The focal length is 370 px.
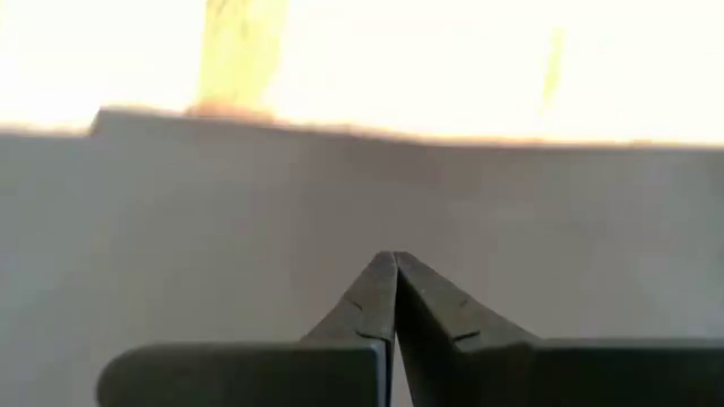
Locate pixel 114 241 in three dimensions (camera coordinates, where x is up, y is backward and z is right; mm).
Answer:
(-13, -136, -94)

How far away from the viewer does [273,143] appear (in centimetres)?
13.8

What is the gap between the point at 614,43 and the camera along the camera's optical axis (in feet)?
0.477

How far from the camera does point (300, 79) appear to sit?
13.8 centimetres

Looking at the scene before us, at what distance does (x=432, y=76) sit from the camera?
14.1cm

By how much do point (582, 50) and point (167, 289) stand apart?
18.6 centimetres

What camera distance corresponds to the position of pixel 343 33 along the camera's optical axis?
0.138m

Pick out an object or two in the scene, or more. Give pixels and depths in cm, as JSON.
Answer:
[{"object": "dark paper", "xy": [227, 227], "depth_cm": 13.7}]

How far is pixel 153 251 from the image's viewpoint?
137 millimetres

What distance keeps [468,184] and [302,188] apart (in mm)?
64

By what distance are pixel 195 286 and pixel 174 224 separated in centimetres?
2.5

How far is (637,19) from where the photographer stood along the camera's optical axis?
145mm

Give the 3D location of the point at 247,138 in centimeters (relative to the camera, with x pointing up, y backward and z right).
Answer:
(2.6, -13.7, -4.4)

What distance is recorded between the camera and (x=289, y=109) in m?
0.139

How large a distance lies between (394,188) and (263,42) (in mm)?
74
